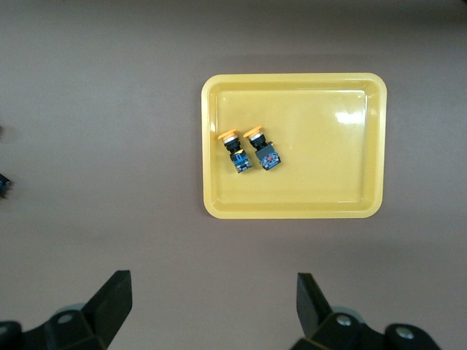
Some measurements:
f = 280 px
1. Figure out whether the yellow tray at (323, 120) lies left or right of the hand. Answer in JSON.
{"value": "right"}
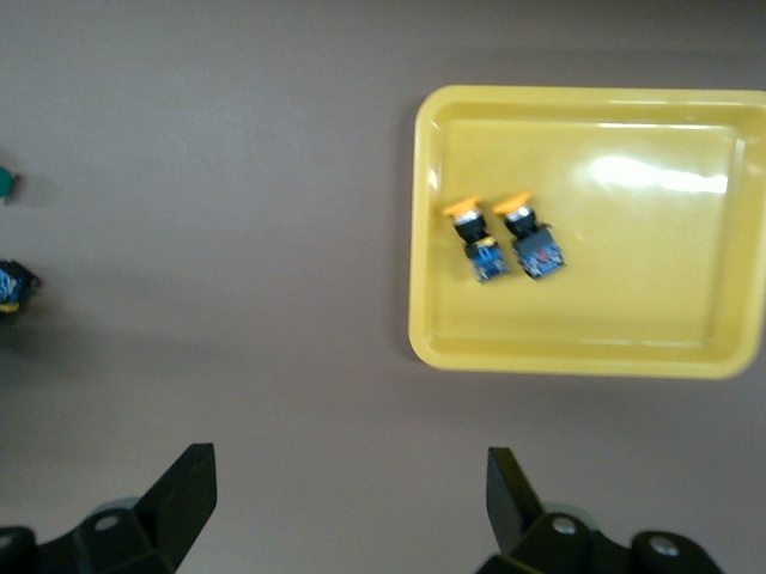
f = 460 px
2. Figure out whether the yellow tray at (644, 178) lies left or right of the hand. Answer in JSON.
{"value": "right"}
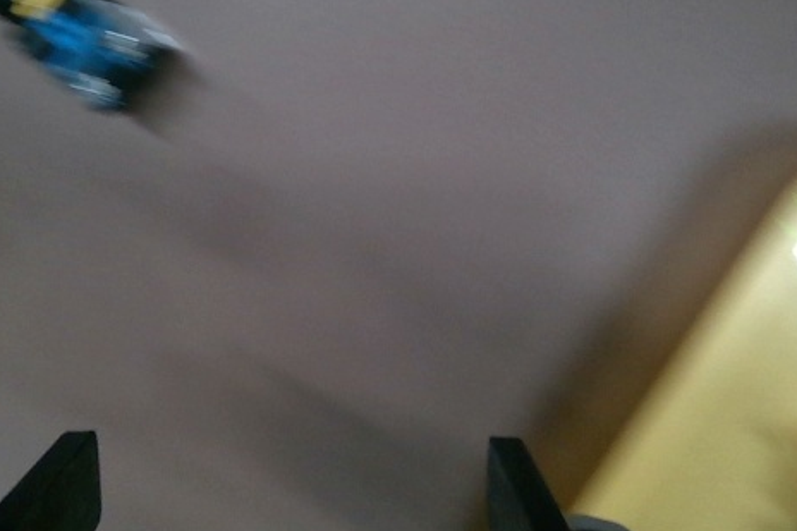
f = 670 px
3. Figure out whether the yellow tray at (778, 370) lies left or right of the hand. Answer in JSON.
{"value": "right"}
